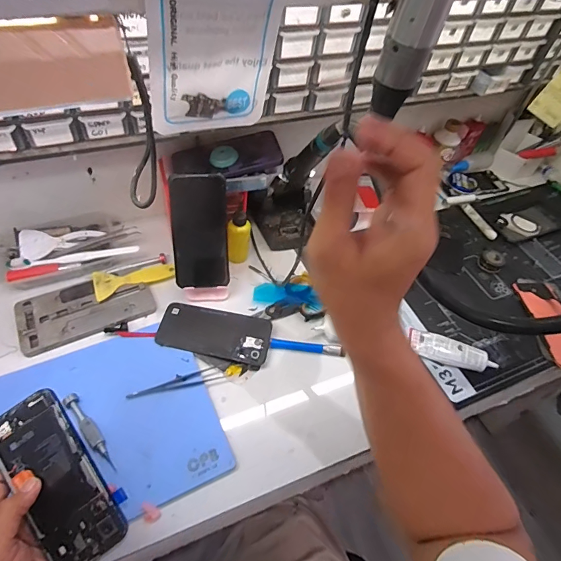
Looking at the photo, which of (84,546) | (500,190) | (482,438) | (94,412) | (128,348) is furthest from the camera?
(482,438)

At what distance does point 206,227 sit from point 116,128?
0.173 meters

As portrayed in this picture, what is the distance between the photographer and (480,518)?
0.350m

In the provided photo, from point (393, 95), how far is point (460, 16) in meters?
0.344

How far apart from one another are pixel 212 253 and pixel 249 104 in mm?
321

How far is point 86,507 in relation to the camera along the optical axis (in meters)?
0.382

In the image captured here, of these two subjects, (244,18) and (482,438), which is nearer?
(244,18)

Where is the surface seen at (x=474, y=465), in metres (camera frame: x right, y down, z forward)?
(0.161, 0.153, 0.348)

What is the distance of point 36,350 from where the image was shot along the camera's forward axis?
0.528 m

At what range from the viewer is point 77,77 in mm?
206

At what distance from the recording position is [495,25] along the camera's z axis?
21.41 inches

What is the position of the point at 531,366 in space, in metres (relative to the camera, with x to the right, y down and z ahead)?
(0.373, 0.127, 0.615)

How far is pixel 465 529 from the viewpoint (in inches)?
13.95

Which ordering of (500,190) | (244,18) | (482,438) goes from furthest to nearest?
(482,438), (500,190), (244,18)

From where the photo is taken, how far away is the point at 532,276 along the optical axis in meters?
0.734

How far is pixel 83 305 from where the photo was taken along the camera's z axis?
0.571m

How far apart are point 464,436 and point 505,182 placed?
74.2 centimetres

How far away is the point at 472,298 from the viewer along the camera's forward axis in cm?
68.1

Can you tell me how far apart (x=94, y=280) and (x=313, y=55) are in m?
0.439

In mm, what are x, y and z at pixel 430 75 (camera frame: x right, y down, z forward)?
(217, -298, 568)

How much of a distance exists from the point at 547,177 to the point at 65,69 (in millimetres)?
1023

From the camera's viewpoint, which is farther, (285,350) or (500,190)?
(500,190)

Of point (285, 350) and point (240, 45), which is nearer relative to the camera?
point (240, 45)
